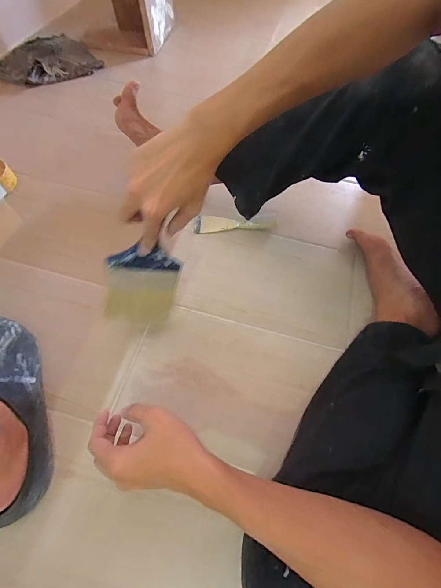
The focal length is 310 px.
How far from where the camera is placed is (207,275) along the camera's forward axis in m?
0.571

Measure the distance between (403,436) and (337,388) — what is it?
0.309ft

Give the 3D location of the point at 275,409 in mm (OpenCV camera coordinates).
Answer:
(84, 167, 472)

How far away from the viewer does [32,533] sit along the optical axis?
1.361ft

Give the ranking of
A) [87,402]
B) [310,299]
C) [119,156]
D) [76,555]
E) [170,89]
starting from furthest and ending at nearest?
1. [170,89]
2. [119,156]
3. [310,299]
4. [87,402]
5. [76,555]

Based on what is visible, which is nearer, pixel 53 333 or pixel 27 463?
pixel 27 463

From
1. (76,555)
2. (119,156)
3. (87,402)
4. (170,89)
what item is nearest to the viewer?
(76,555)

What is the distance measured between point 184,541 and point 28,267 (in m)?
0.499

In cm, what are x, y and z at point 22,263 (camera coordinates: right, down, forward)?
(-36.4, -6.3, 58.6)

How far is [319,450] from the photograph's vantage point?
36.9 centimetres

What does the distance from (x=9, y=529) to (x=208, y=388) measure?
281 mm

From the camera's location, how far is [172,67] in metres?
0.861

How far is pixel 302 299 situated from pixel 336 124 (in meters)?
0.291

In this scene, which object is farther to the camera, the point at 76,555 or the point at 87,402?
the point at 87,402

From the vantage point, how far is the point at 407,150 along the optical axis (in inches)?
14.86

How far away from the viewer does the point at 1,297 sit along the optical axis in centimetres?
56.0

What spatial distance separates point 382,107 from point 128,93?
444 millimetres

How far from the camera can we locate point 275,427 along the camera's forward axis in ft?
1.516

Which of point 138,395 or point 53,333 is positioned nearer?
point 138,395

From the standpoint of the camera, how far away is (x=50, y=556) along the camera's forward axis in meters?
0.411

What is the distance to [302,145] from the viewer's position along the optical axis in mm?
425

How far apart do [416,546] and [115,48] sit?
4.351 feet

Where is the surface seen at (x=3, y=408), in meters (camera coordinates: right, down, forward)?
(-0.270, 0.139, 0.419)
